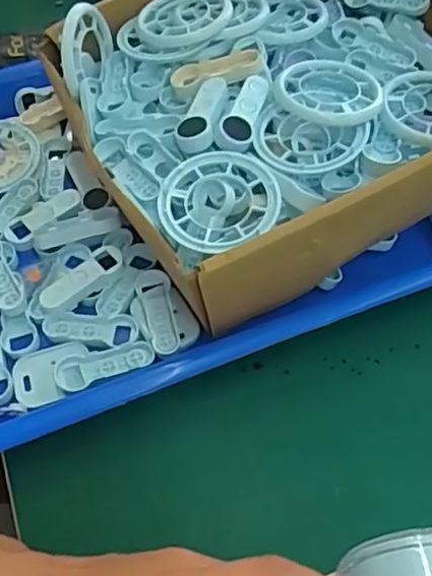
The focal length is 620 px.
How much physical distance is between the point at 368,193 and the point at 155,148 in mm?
114

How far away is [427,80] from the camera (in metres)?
0.338

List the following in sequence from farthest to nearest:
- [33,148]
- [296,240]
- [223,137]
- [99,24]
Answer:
1. [33,148]
2. [99,24]
3. [223,137]
4. [296,240]

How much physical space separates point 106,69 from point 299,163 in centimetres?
13.4

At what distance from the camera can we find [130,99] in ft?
1.129

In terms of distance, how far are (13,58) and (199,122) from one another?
18.2cm

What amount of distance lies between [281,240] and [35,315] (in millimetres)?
146

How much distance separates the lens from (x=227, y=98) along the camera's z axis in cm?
32.5

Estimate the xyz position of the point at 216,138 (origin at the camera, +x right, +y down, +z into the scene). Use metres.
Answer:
(0.000, -0.076, 0.310)

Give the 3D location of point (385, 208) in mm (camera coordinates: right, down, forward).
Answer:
(81, -38, 297)

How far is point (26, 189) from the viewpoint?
0.377m

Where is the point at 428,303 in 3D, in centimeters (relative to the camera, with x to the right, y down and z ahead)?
(11.6, 0.8, 34.3)

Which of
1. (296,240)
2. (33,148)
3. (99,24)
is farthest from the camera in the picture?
(33,148)

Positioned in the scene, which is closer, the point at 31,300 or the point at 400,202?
the point at 400,202

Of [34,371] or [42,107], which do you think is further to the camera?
[42,107]

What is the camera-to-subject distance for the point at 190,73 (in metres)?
0.345

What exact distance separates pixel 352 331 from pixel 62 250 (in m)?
0.168

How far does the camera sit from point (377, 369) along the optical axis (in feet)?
1.084

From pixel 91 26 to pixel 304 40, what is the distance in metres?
0.122

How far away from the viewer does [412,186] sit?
0.290 m

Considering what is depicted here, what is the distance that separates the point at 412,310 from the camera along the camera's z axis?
1.122 feet

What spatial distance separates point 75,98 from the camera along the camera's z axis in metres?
0.332

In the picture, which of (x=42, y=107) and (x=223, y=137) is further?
(x=42, y=107)
